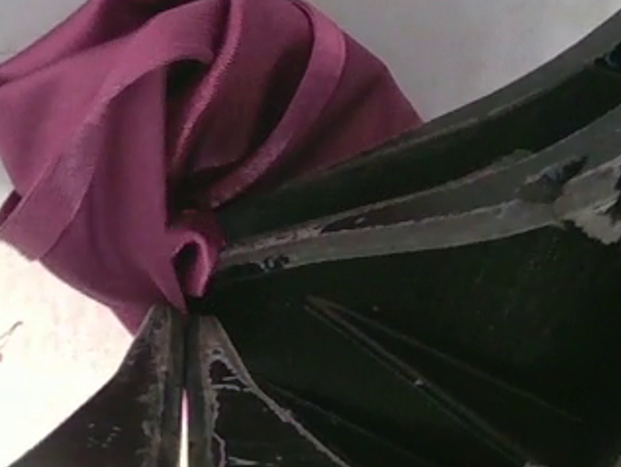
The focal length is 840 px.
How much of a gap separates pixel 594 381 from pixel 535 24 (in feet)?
0.340

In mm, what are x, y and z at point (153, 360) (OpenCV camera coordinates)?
(-22, 17, 114)

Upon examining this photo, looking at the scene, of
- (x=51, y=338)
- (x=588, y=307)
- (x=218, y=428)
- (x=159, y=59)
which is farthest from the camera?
(x=51, y=338)

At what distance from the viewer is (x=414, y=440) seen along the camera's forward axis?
144 millimetres

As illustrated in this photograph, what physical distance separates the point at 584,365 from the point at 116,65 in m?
0.087

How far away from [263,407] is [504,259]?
0.147ft

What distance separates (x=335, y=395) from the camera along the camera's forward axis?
0.146 m

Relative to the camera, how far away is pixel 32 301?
0.173 meters

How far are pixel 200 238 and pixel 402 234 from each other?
0.113ft

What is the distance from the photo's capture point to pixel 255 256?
0.462 ft

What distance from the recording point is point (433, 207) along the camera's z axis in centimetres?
12.8

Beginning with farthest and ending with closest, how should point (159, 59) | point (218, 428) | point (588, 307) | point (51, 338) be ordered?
point (51, 338), point (159, 59), point (588, 307), point (218, 428)

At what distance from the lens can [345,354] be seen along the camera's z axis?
0.467ft

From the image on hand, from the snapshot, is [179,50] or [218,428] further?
[179,50]

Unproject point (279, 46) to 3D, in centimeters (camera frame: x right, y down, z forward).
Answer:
(-0.6, -3.5, 15.9)

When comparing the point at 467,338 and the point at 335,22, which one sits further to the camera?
the point at 335,22

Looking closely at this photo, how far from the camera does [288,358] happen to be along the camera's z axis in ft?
0.478

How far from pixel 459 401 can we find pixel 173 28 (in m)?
0.080

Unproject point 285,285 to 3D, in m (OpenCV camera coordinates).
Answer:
(-0.005, 0.009, 0.141)

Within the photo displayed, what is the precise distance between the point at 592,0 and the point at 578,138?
0.334 feet

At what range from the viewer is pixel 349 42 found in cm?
16.9

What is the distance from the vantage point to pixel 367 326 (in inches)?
5.48
